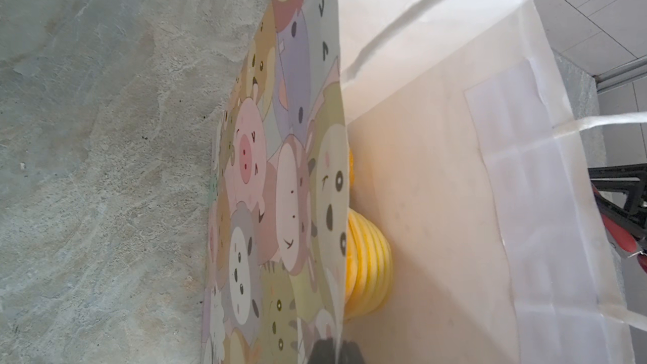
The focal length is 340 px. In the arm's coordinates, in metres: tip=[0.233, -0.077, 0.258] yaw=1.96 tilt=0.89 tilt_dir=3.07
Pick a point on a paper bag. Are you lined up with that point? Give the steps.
Paper bag: at (496, 355)
Spot straight below the gripper: (284, 334)
Gap right in the image ≈ 0.128 m
Gap up in the image ≈ -0.021 m
Image right, in the arm's axes = (cos(yaw), sin(yaw)) = (cos(1.96), sin(1.96)) = (-0.379, 0.925)
Image up, in the arm's axes = (-sin(yaw), cos(yaw)) = (-0.925, -0.379)
Move = gap right * image right + gap up * image up = 0.128 * (-0.379, 0.925) + (-0.021) * (-0.925, -0.379) = (-0.029, 0.126) m
Goal = tip + move = (0.233, -0.077) + (-0.029, 0.126) = (0.204, 0.049) m
Distance to move = sqrt((-0.029)^2 + 0.126^2) = 0.129 m
Lined up (within 0.02 m)? 0.129 >= 0.02, so no
